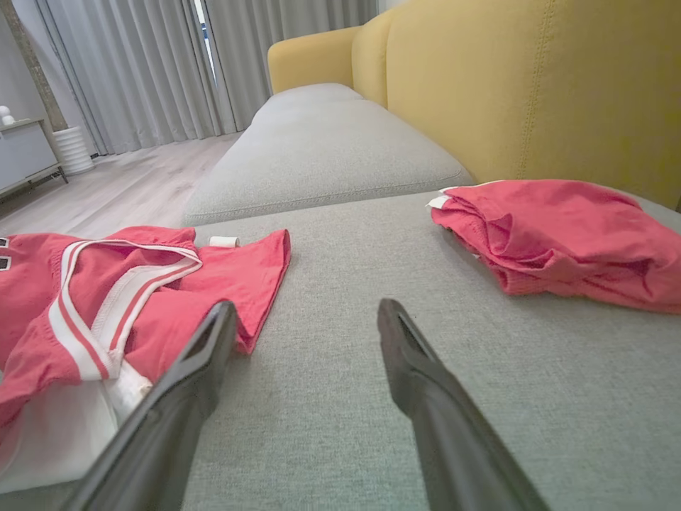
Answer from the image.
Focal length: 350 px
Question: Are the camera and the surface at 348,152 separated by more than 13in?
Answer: Yes

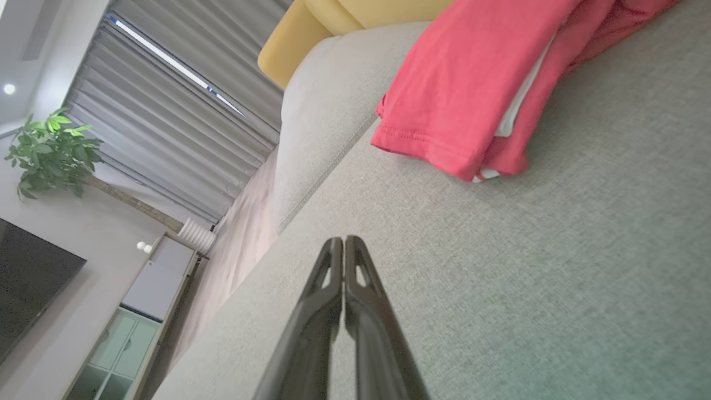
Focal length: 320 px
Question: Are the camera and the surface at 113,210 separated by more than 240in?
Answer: No

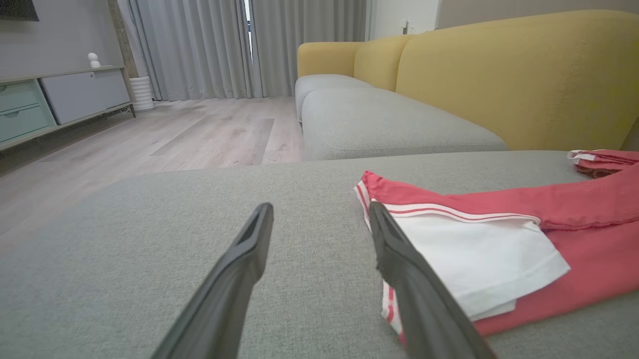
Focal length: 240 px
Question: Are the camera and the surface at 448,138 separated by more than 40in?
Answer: No

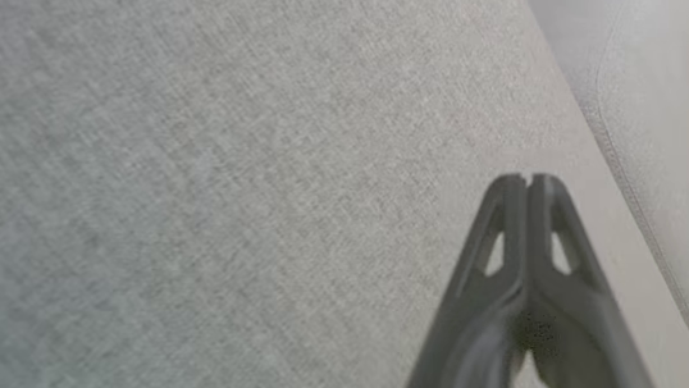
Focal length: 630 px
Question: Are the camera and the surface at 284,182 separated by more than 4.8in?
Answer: Yes

